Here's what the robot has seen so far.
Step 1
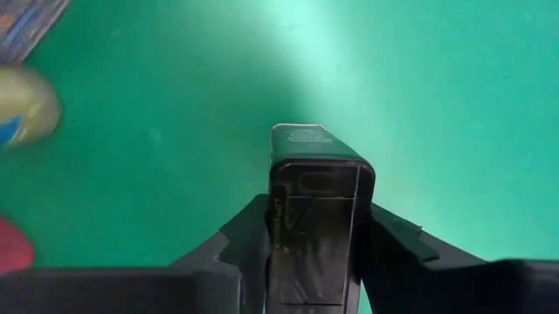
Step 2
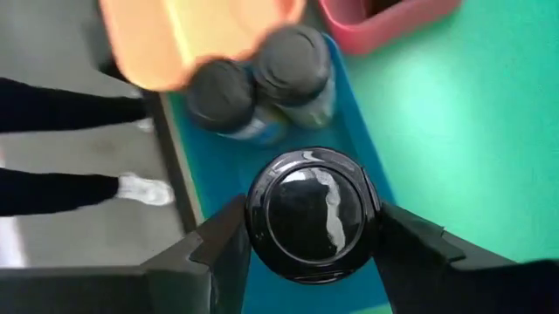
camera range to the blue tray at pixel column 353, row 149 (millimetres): 239
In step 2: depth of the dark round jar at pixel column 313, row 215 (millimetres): 88
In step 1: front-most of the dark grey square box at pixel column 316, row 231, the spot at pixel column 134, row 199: dark grey square box at pixel column 316, row 231
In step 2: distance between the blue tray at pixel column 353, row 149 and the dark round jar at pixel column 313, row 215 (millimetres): 162
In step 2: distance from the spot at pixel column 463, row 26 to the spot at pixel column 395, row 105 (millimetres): 84
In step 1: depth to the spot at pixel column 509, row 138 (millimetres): 194
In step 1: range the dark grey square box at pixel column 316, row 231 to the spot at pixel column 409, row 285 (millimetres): 28
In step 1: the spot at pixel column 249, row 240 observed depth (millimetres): 69
